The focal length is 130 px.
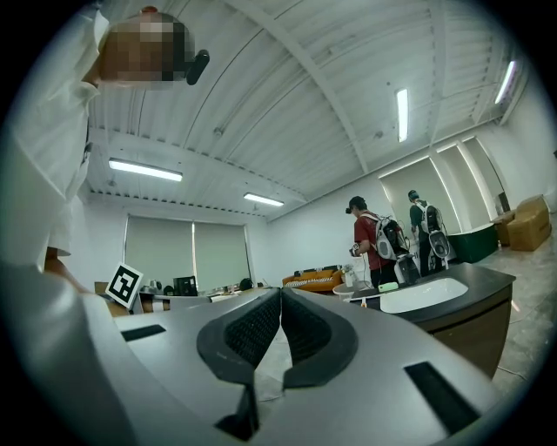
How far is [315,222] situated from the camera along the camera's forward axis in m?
4.04

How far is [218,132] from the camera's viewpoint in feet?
5.01

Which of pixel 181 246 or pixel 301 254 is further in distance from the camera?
pixel 301 254

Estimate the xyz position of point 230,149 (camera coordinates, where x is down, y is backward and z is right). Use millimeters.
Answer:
(-1215, -1903, -825)

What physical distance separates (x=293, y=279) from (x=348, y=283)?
2378 millimetres

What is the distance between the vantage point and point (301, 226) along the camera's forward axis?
4.35 meters

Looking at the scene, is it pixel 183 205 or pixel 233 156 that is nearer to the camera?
pixel 233 156

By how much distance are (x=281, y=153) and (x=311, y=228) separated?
8.346 feet

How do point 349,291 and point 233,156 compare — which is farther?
point 233,156

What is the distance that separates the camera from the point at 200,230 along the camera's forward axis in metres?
3.52

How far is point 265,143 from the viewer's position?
1.95 m

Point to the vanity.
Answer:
[461, 306]

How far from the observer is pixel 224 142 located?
174.8cm

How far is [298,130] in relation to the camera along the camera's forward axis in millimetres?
1799

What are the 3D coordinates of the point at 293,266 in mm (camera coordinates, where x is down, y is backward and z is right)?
(1454, -4354, 448)

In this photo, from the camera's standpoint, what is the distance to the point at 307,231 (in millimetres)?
4174

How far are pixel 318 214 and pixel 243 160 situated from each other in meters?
2.72

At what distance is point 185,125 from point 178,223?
9.027 feet
